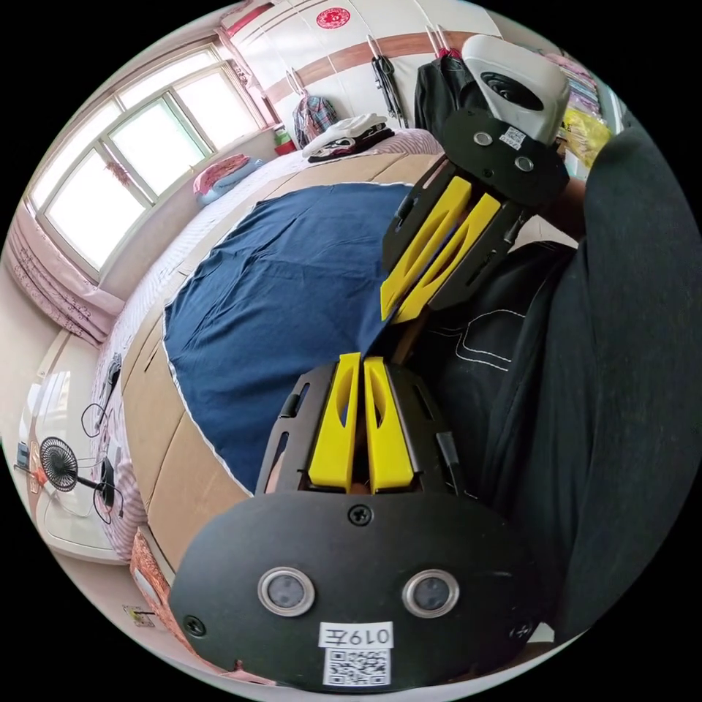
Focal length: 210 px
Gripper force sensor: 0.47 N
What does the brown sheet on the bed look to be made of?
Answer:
It looks like it is made of cardboard.
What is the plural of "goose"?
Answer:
Geese
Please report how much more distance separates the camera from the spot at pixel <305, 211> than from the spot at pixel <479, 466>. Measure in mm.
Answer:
372
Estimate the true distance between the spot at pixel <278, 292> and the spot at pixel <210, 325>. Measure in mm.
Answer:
203
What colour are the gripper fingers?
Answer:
The gripper fingers are yellow.
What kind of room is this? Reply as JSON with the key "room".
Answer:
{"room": "bedroom"}
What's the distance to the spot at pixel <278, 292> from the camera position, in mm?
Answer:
381
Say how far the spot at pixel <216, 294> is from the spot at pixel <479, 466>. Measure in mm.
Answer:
649
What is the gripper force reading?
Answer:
0.47 N
